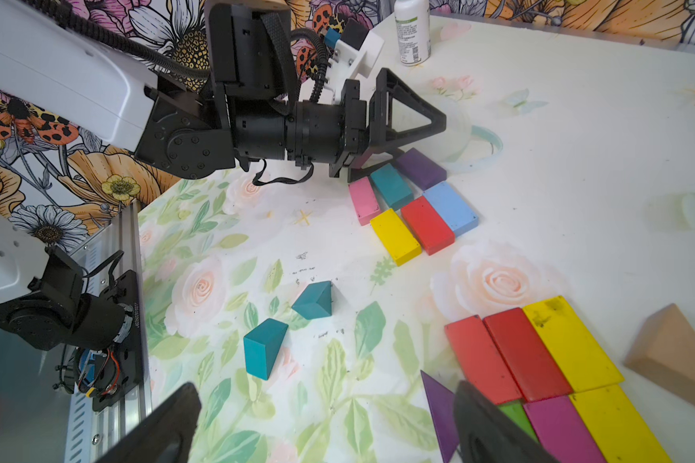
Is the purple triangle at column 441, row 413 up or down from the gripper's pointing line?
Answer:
down
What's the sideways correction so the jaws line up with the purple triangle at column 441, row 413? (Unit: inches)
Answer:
3.2 right
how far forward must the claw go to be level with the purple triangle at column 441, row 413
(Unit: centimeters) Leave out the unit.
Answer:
5.7
